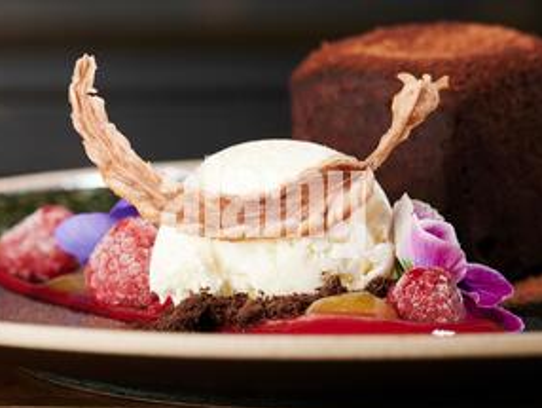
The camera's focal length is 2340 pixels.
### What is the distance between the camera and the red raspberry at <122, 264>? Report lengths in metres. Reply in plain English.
The red raspberry at <122, 264> lies at roughly 0.547m from the camera.

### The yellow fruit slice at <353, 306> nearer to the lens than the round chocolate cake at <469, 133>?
Yes

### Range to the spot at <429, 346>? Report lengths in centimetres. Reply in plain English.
In this image, the depth of the spot at <429, 346> is roughly 42.7cm.

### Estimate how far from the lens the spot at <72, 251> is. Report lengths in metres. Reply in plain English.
The spot at <72, 251> is at a depth of 0.595m.

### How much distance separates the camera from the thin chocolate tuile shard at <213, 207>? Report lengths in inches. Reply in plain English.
The z-distance from the camera to the thin chocolate tuile shard at <213, 207> is 20.3in.

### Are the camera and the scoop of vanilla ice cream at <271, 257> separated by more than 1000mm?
No

